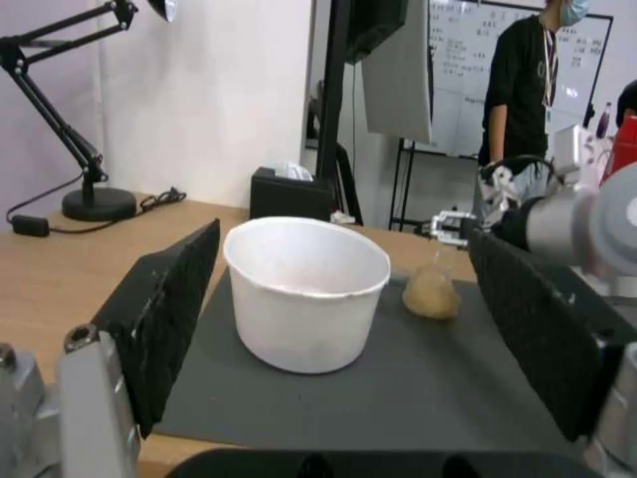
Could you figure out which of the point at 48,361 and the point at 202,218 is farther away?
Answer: the point at 202,218
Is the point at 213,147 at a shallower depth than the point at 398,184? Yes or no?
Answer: yes
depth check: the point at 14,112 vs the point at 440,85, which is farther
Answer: the point at 440,85
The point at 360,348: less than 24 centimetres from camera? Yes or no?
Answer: no
